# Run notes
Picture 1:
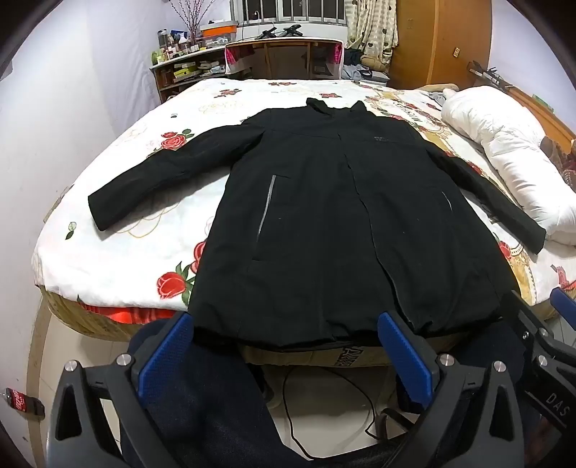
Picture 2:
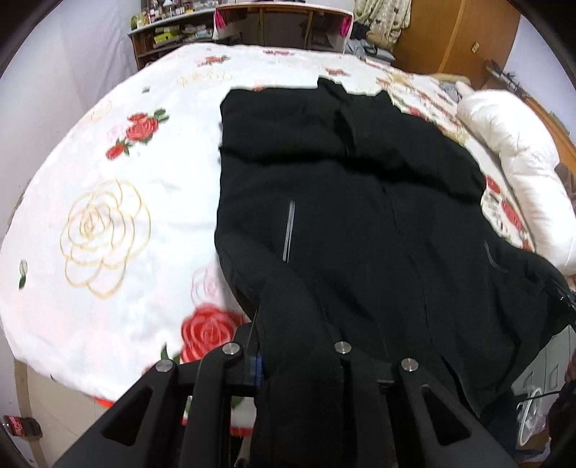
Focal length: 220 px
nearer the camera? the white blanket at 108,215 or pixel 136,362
Should be pixel 136,362.
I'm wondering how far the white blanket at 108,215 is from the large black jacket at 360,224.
About 368 mm, straight-line.
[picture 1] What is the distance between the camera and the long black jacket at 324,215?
It's 315 mm away.
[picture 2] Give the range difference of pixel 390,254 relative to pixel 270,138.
Approximately -53 mm.
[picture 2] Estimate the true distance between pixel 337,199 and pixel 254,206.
My estimate is 106 mm.
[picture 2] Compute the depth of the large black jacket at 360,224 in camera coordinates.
It's roughly 258 mm from the lens.
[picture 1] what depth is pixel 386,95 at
Around 943 mm.
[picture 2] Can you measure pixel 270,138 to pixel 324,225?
~154 mm
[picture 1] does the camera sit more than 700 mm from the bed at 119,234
No.
